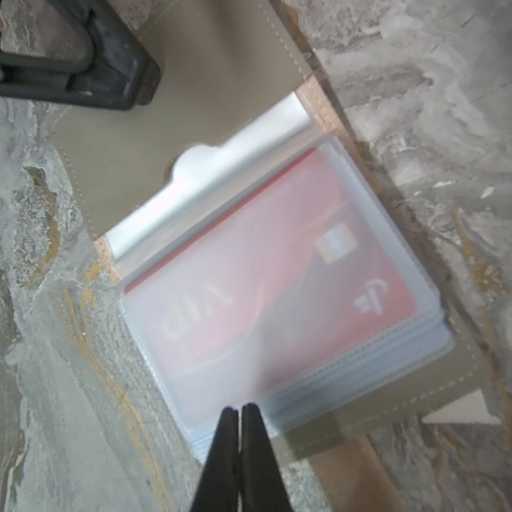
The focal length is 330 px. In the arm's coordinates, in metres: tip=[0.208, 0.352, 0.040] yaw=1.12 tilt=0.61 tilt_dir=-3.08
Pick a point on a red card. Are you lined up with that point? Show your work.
Red card: pixel (273, 273)
Where the gripper would land if it went straight down: (248, 403)
Gap right in the image ~ 0.009 m
Gap up in the image ~ 0.040 m
Image right, in the arm's axes = (cos(yaw), sin(yaw)) = (cos(1.12), sin(1.12)) = (0.436, 0.900)
Image up, in the arm's axes = (-sin(yaw), cos(yaw)) = (-0.900, 0.436)
Move = gap right * image right + gap up * image up = 0.009 * (0.436, 0.900) + 0.040 * (-0.900, 0.436) = (-0.032, 0.026) m
Target = tip + move = (0.208, 0.352) + (-0.032, 0.026) = (0.176, 0.378) m
Distance to move = sqrt((-0.032)**2 + 0.026**2) = 0.041 m
Lined up (within 0.02 m)? 0.041 >= 0.02, so no
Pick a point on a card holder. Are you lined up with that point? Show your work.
Card holder: pixel (211, 46)
Where the gripper would land if it went straight down: (248, 403)
Gap right in the image ~ -0.015 m
Gap up in the image ~ 0.118 m
Image right, in the arm's axes = (cos(yaw), sin(yaw)) = (cos(1.12), sin(1.12)) = (0.436, 0.900)
Image up, in the arm's axes = (-sin(yaw), cos(yaw)) = (-0.900, 0.436)
Move = gap right * image right + gap up * image up = -0.015 * (0.436, 0.900) + 0.118 * (-0.900, 0.436) = (-0.113, 0.038) m
Target = tip + move = (0.208, 0.352) + (-0.113, 0.038) = (0.095, 0.390) m
Distance to move = sqrt((-0.113)**2 + 0.038**2) = 0.119 m
Lined up (within 0.02 m)? 0.119 >= 0.02, so no
